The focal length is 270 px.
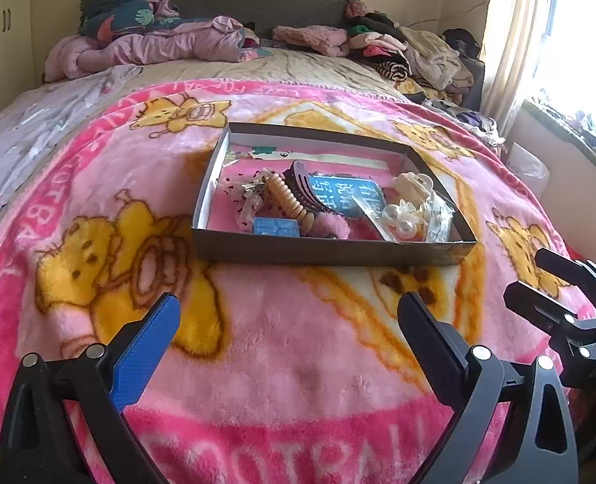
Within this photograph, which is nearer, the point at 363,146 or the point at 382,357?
the point at 382,357

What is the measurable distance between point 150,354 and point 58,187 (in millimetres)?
362

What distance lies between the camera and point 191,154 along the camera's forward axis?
358 millimetres

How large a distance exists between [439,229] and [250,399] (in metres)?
0.256

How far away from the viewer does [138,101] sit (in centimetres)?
46.3

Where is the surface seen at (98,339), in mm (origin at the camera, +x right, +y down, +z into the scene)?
(-152, 80, 156)

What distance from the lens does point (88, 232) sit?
0.230 meters

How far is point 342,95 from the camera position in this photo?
0.681m

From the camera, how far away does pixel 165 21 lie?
86.2 centimetres

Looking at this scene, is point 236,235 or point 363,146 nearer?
point 236,235

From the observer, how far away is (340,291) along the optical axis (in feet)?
0.782

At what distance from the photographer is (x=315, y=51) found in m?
1.370

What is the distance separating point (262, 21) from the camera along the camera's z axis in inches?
55.77

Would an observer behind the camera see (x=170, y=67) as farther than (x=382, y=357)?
Yes

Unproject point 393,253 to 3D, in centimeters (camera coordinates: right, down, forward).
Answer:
(9.3, 1.2, 24.9)

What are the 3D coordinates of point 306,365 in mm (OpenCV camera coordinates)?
(7, 95, 190)

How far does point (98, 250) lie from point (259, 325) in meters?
0.178

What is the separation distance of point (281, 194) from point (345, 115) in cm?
41.0

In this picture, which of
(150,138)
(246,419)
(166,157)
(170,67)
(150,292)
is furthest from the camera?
(170,67)

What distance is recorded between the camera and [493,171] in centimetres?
50.0

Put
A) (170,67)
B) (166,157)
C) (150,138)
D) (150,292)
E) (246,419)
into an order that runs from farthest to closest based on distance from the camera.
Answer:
(170,67), (150,138), (166,157), (150,292), (246,419)

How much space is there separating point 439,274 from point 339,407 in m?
0.182

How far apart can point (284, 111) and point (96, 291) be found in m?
0.494
